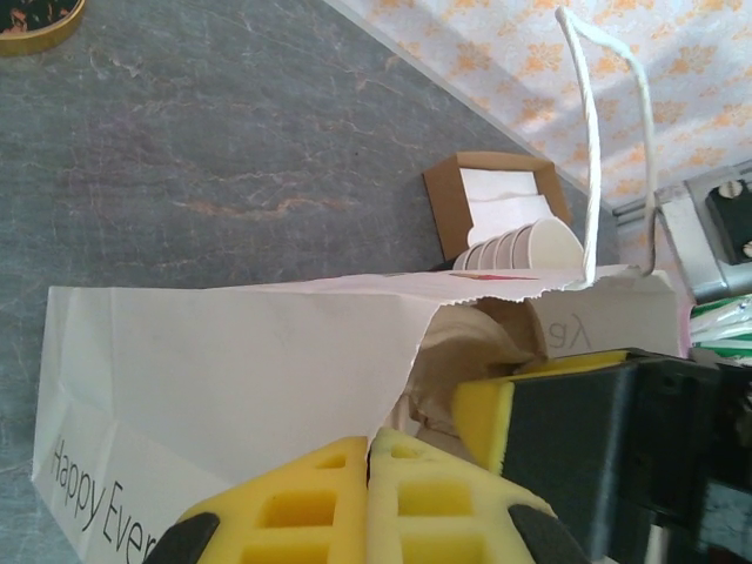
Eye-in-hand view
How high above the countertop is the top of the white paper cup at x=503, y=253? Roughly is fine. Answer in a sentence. The top of the white paper cup at x=503, y=253 is 6 inches above the countertop.
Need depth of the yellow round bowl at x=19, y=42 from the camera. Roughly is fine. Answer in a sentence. The camera depth at the yellow round bowl at x=19, y=42 is 13 inches.
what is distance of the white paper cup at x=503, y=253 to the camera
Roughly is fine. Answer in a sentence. The camera sees the white paper cup at x=503, y=253 at a depth of 15 inches.
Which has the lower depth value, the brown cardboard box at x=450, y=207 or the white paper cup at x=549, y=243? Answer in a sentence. In this photo, of the brown cardboard box at x=450, y=207 and the white paper cup at x=549, y=243, the one closer to the camera is the white paper cup.
